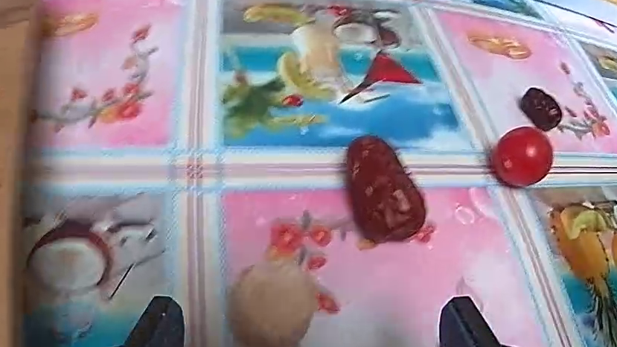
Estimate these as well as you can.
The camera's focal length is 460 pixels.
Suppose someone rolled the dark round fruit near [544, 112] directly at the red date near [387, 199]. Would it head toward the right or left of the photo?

left

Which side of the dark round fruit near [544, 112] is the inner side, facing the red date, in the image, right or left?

left

